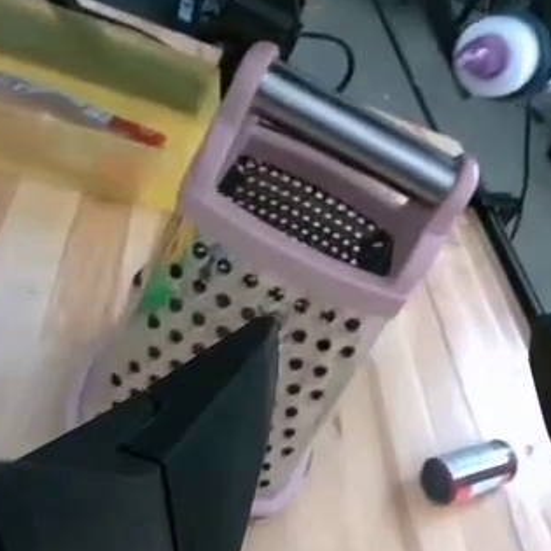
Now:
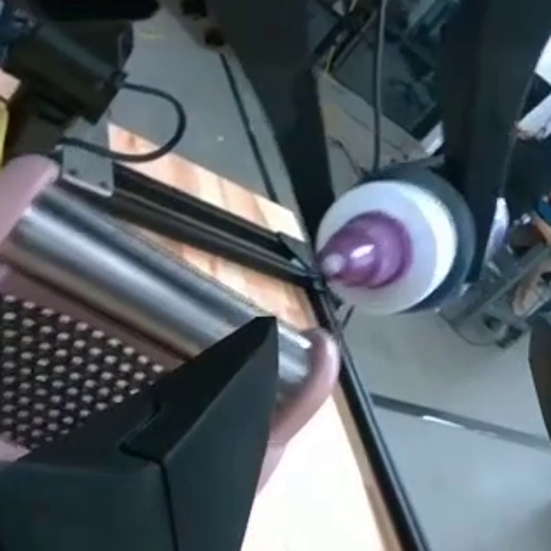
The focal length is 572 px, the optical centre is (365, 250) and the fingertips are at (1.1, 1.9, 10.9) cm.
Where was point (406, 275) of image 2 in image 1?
[506, 71]
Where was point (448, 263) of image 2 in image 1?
[532, 64]
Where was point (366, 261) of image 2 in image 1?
[481, 56]
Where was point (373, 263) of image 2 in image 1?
[485, 57]
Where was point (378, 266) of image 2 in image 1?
[488, 61]
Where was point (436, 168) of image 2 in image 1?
[529, 7]
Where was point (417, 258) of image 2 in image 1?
[512, 59]
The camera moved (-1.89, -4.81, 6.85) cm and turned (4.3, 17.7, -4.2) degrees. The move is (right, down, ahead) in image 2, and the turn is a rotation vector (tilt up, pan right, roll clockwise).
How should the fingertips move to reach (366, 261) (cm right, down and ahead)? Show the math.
Same point in image 1: (481, 56)
Lens distortion: small
With the camera's turn undone = (481, 56) rotated by (-4.3, -17.7, 4.2) degrees = (314, 108)
Parallax in y = 108 - 261 = -153 px
Pixels from centre = 108 - 250 = -142 px
Depth = (focal length * move down - pixels from centre * move ahead) / parallax = (572 * (-4.81) - (-142) * 6.85) / (-153) = (-2751.32 - (-972.7)) / (-153) = -1778.62 / (-153) = 11.6 cm
Right of the camera = (x - centre x) * depth / focal length = (366 - 365) * 11.6 / 572 = 0.0 cm
Down from the camera = (y - centre y) * depth / focal length = (261 - 250) * 11.6 / 572 = 0.2 cm
Offset = (right, down, depth) - fingertips = (0.0, 0.2, 11.6) - (1.1, 1.9, 10.9) = (-1.1, -1.7, 0.7) cm
Between the fingers? maybe
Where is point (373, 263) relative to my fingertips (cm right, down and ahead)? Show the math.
Same point in image 1: (485, 57)
Lens distortion: small
With the camera's turn undone = (485, 57) rotated by (-4.3, -17.7, 4.2) degrees = (318, 110)
Parallax in y = 110 - 263 = -153 px
Pixels from centre = 110 - 250 = -140 px
Depth = (focal length * move down - pixels from centre * move ahead) / parallax = (572 * (-4.81) - (-140) * 6.85) / (-153) = (-2751.32 - (-959)) / (-153) = -1792.32 / (-153) = 11.7 cm
Right of the camera = (x - centre x) * depth / focal length = (373 - 365) * 11.7 / 572 = 0.2 cm
Down from the camera = (y - centre y) * depth / focal length = (263 - 250) * 11.7 / 572 = 0.3 cm
Offset = (right, down, depth) - fingertips = (0.2, 0.3, 11.7) - (1.1, 1.9, 10.9) = (-0.9, -1.6, 0.8) cm
Between the fingers? maybe
